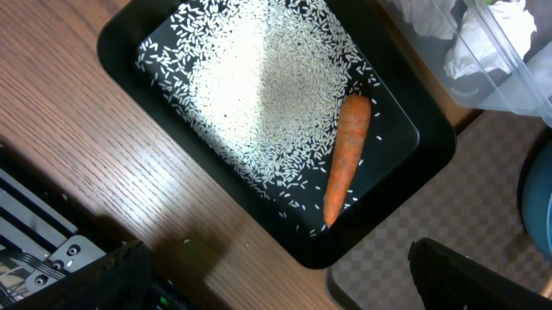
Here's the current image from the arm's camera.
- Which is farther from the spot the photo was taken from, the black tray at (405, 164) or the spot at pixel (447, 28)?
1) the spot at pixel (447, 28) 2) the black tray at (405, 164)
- 2
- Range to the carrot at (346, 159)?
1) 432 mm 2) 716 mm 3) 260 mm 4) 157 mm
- 3
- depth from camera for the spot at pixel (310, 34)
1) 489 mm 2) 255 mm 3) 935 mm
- 2
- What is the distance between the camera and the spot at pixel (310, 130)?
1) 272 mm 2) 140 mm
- 1
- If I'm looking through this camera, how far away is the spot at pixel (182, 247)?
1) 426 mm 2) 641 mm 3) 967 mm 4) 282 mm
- 4
